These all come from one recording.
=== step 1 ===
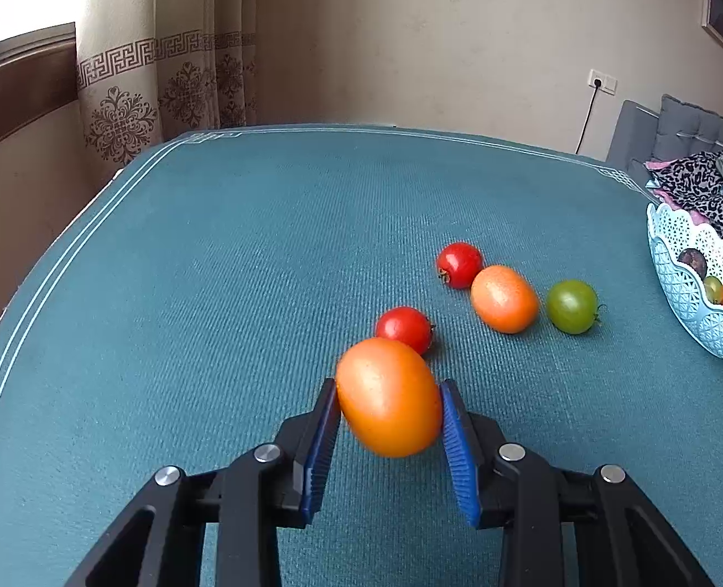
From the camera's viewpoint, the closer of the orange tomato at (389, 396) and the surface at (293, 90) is the orange tomato at (389, 396).
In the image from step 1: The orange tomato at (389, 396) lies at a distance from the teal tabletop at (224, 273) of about 14.9 centimetres.
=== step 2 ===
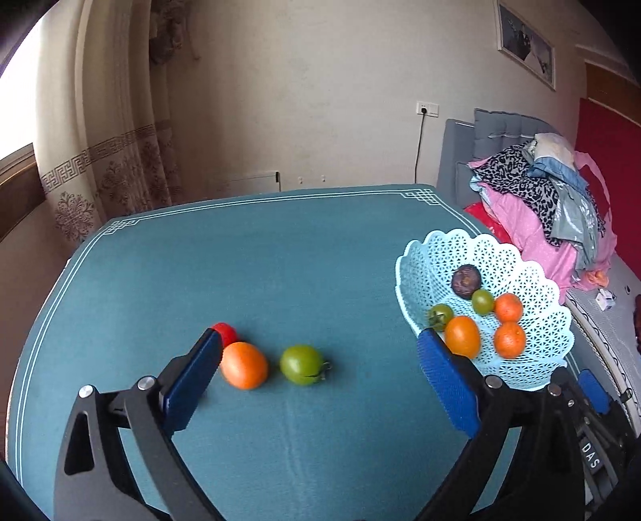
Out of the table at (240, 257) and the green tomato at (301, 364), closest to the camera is the green tomato.
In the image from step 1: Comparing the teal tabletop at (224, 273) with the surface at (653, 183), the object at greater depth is the surface at (653, 183).
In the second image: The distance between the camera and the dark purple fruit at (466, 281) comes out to 24.8 centimetres.
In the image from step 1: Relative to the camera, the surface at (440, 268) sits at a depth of 20.5 centimetres.
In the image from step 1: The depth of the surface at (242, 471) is 6.7 centimetres.
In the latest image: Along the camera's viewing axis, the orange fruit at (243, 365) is 17.5 centimetres out.
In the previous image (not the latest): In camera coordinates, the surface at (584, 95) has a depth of 114.2 centimetres.
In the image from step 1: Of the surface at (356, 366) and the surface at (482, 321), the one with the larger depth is the surface at (482, 321).
